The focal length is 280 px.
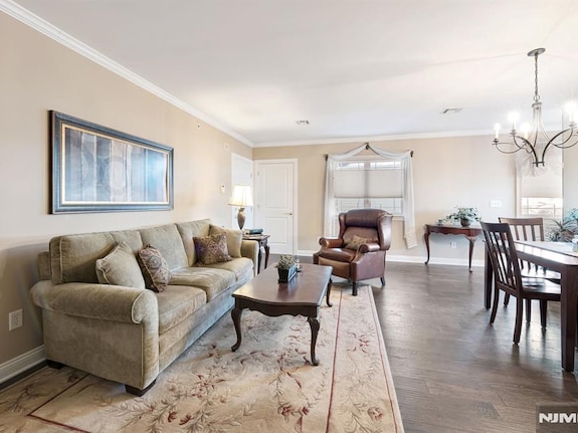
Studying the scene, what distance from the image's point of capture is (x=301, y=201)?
236 inches

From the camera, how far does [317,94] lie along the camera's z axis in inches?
137

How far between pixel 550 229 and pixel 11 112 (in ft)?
22.6

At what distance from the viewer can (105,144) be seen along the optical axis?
98.3 inches

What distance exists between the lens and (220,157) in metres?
4.77

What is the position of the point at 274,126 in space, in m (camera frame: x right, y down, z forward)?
(-0.25, -1.57, 4.85)

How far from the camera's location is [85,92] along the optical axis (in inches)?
92.1

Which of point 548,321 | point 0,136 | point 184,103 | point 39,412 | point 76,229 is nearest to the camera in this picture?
point 39,412

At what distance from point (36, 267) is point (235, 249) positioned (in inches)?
74.4

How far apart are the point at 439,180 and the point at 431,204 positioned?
1.55ft

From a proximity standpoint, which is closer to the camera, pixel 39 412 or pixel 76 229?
pixel 39 412

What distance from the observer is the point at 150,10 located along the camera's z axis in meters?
1.92

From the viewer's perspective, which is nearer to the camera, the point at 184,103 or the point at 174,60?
the point at 174,60

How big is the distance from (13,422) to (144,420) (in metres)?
0.68

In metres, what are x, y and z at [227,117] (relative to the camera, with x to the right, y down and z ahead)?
(-0.96, -1.55, 4.31)

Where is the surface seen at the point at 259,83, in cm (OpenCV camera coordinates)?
(-34, -150, 314)

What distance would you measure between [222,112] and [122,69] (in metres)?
1.55

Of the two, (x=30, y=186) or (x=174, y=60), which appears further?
(x=174, y=60)

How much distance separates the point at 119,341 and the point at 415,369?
1.95m

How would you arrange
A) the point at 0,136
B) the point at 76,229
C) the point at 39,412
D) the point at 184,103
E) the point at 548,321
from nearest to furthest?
the point at 39,412, the point at 0,136, the point at 76,229, the point at 548,321, the point at 184,103

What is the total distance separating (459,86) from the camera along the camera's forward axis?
3.28m

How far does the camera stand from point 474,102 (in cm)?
381

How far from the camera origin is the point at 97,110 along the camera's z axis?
8.00 feet
